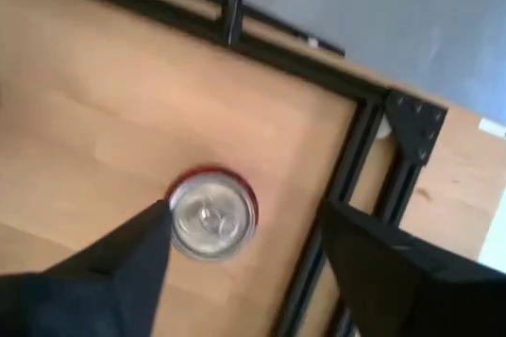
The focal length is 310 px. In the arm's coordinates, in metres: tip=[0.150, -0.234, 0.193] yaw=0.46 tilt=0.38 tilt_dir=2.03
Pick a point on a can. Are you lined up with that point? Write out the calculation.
Can: at (211, 211)
Spot straight below the gripper: (232, 198)
Gap right in the image ≈ -0.014 m
Gap up in the image ≈ -0.010 m
Image right, in the arm's axes = (cos(yaw), sin(yaw)) = (cos(0.46), sin(0.46)) = (0.896, 0.444)
Image up, in the arm's axes = (-sin(yaw), cos(yaw)) = (-0.444, 0.896)
Move = gap right * image right + gap up * image up = -0.014 * (0.896, 0.444) + (-0.010) * (-0.444, 0.896) = (-0.008, -0.015) m
New position = tip + move = (0.150, -0.234) + (-0.008, -0.015) = (0.142, -0.249) m
Distance to move = sqrt((-0.008)^2 + (-0.015)^2) = 0.017 m
Lined up (within 0.02 m)? 0.017 < 0.02, so yes
